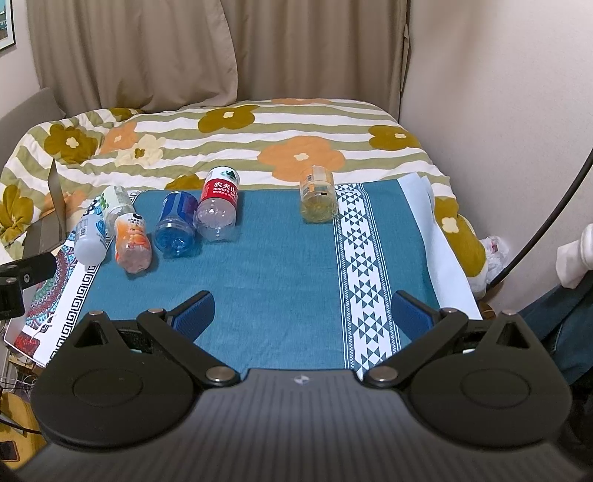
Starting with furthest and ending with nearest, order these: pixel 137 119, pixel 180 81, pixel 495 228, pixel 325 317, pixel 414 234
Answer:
pixel 180 81 > pixel 137 119 > pixel 495 228 > pixel 414 234 > pixel 325 317

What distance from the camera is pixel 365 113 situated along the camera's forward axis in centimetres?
120.3

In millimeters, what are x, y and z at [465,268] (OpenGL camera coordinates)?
(381, -93, -554)

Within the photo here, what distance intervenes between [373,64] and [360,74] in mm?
98

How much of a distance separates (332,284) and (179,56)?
1.415 meters

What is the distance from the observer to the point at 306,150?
94.8 cm

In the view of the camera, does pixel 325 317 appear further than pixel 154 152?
No

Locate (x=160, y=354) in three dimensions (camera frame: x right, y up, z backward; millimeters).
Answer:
(-41, -37, -68)

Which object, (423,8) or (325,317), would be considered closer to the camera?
(325,317)

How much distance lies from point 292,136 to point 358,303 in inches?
31.91

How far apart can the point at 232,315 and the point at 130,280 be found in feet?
0.588

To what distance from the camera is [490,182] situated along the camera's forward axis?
751 millimetres

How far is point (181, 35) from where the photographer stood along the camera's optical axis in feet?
3.446

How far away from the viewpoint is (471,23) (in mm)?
634

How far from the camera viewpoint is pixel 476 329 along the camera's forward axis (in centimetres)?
7.6

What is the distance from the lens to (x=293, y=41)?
3.936 ft

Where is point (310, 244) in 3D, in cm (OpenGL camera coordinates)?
(1.5, -2.5, -41.6)

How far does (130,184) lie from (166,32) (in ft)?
2.862

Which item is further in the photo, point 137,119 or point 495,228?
point 137,119

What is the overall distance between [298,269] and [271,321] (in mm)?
86

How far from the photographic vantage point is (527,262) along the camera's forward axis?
608mm

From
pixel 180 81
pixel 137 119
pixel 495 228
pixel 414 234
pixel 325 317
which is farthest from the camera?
pixel 180 81

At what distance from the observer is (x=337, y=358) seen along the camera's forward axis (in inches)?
11.48
